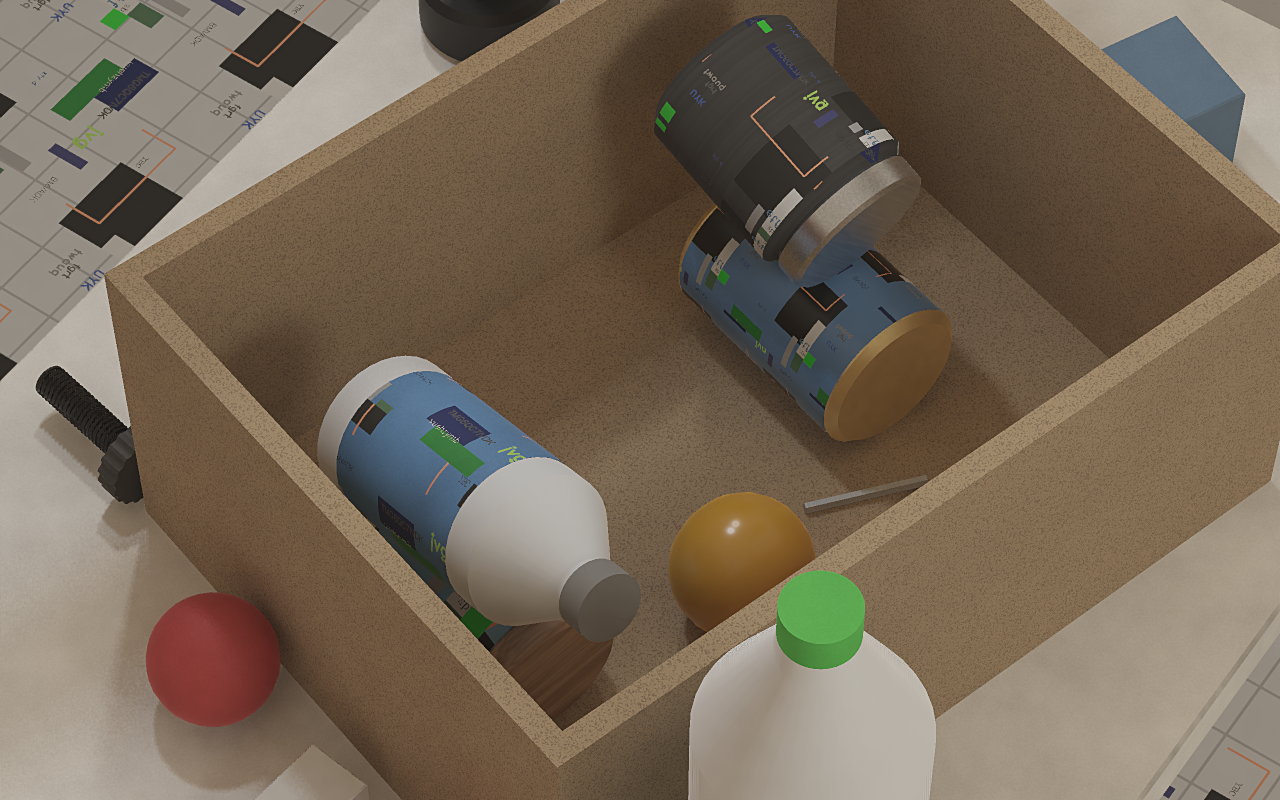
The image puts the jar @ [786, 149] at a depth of 1.66 m.
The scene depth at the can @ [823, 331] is 1.71 m.
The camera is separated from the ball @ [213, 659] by 1.63 m.
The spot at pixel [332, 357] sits 1.73 m from the camera.
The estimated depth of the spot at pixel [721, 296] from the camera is 1.74 m.
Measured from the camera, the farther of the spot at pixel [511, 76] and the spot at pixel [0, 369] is the spot at pixel [0, 369].
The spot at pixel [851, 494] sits 1.73 m from the camera.
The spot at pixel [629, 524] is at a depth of 1.73 m.
